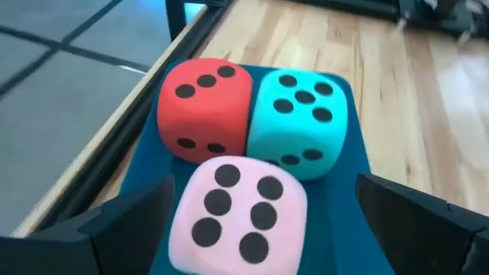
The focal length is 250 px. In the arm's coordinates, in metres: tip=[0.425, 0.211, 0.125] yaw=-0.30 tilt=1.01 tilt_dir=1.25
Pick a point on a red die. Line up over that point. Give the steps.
Red die: at (204, 99)
Where the gripper would land: (261, 222)
Gap right in the picture ~ -0.043 m
Gap up in the picture ~ 0.100 m
Picture right, in the arm's axes = (cos(yaw), sin(yaw)) = (cos(-0.30), sin(-0.30)) = (0.955, -0.296)
Picture up, in the arm's axes = (-sin(yaw), cos(yaw)) = (0.296, 0.955)
Move = gap right * picture right + gap up * picture up = -0.043 * (0.955, -0.296) + 0.100 * (0.296, 0.955) = (-0.011, 0.108) m
Target = tip + move = (0.425, 0.211) + (-0.011, 0.108) = (0.414, 0.319) m
Distance to move = sqrt((-0.011)**2 + 0.108**2) = 0.109 m
Already lined up (within 0.02 m)? 0.109 >= 0.02, so no
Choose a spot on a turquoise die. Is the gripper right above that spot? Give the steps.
Turquoise die: at (299, 121)
Where the gripper would land: (261, 222)
Gap right in the picture ~ 0.033 m
Gap up in the picture ~ 0.082 m
Picture right, in the arm's axes = (cos(yaw), sin(yaw)) = (cos(-0.30), sin(-0.30)) = (0.955, -0.296)
Picture up, in the arm's axes = (-sin(yaw), cos(yaw)) = (0.296, 0.955)
Move = gap right * picture right + gap up * picture up = 0.033 * (0.955, -0.296) + 0.082 * (0.296, 0.955) = (0.056, 0.069) m
Target = tip + move = (0.425, 0.211) + (0.056, 0.069) = (0.481, 0.280) m
Distance to move = sqrt(0.056**2 + 0.069**2) = 0.089 m
Lined up (within 0.02 m)? 0.089 >= 0.02, so no
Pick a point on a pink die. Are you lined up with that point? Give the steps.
Pink die: at (238, 229)
Where the gripper would land: (261, 222)
Gap right in the picture ~ -0.013 m
Gap up in the picture ~ -0.004 m
Picture right, in the arm's axes = (cos(yaw), sin(yaw)) = (cos(-0.30), sin(-0.30)) = (0.955, -0.296)
Picture up, in the arm's axes = (-sin(yaw), cos(yaw)) = (0.296, 0.955)
Move = gap right * picture right + gap up * picture up = -0.013 * (0.955, -0.296) + (-0.004) * (0.296, 0.955) = (-0.014, 0.000) m
Target = tip + move = (0.425, 0.211) + (-0.014, 0.000) = (0.411, 0.211) m
Distance to move = sqrt((-0.014)**2 + 0.000**2) = 0.014 m
Lined up (within 0.02 m)? 0.014 < 0.02, so yes
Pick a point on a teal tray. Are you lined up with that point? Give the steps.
Teal tray: at (341, 252)
Where the gripper would land: (261, 222)
Gap right in the picture ~ 0.076 m
Gap up in the picture ~ 0.002 m
Picture right, in the arm's axes = (cos(yaw), sin(yaw)) = (cos(-0.30), sin(-0.30)) = (0.955, -0.296)
Picture up, in the arm's axes = (-sin(yaw), cos(yaw)) = (0.296, 0.955)
Move = gap right * picture right + gap up * picture up = 0.076 * (0.955, -0.296) + 0.002 * (0.296, 0.955) = (0.073, -0.021) m
Target = tip + move = (0.425, 0.211) + (0.073, -0.021) = (0.498, 0.190) m
Distance to move = sqrt(0.073**2 + (-0.021)**2) = 0.076 m
Lined up (within 0.02 m)? 0.076 >= 0.02, so no
